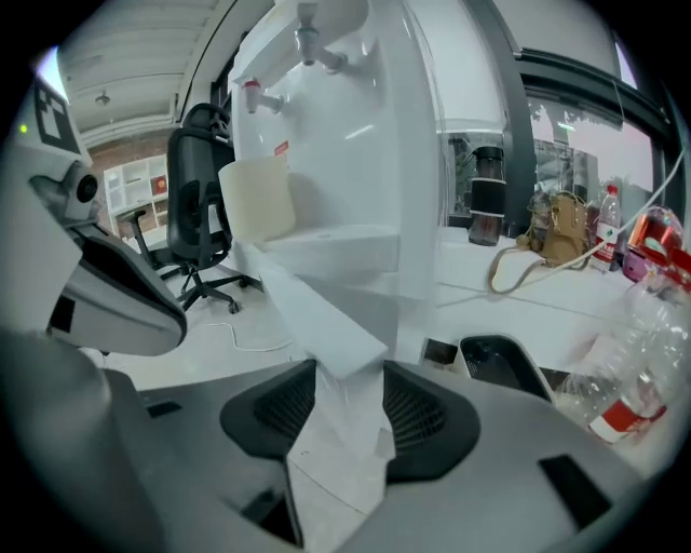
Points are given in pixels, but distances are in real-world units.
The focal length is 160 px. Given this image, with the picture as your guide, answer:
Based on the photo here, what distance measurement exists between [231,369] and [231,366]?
0.017m

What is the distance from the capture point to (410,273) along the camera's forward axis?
13.0 cm

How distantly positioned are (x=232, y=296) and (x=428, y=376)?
4.426 feet

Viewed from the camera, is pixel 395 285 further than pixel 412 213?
Yes

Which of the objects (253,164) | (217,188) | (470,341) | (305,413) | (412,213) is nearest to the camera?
(305,413)

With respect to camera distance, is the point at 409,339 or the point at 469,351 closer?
the point at 409,339

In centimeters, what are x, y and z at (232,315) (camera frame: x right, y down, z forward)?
(-68.9, 21.5, 83.7)

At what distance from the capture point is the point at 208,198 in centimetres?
65.3

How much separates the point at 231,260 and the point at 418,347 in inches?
62.82

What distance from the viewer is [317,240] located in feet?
0.456

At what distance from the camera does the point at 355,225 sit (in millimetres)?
170

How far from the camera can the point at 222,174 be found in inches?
5.32

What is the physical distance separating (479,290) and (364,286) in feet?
1.154

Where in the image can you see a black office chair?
(199,215)

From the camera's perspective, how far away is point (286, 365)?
0.092m

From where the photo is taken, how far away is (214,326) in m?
0.749

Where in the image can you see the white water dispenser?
(355, 162)

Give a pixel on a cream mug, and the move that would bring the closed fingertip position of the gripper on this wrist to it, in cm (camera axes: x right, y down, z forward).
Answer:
[256, 199], offset (-9.2, -13.9, 4.4)

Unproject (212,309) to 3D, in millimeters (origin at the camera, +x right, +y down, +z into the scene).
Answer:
(-939, 205, 918)

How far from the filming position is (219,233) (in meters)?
0.788
